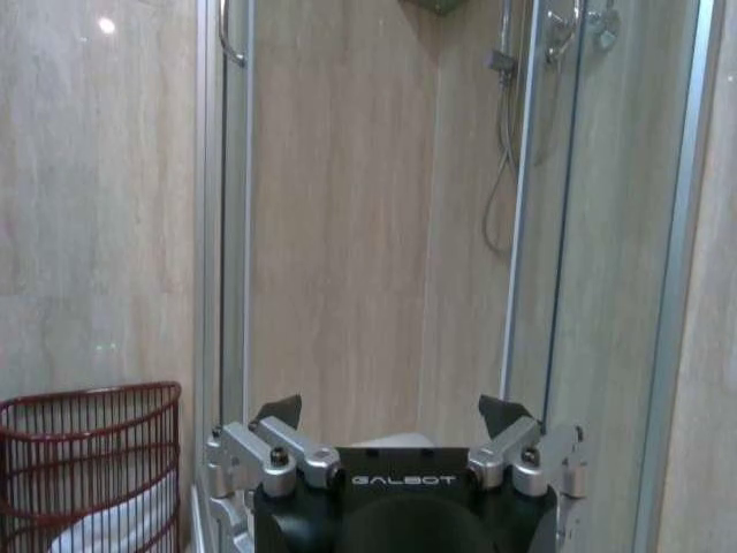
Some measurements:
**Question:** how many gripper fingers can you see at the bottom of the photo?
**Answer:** there are two gripper fingers.

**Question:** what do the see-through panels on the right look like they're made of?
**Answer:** clear glass

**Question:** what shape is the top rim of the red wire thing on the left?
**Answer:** curved, like a rounded loop

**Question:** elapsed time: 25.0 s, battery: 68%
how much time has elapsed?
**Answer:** 25.0 s have elapsed.

**Question:** In this picture, how far from the camera is the point at (x=225, y=166), in inches?
**Answer:** 29.2 inches

**Question:** How much distance separates the camera from the hamper at (x=92, y=461), in inches?
**Answer:** 39.6 inches

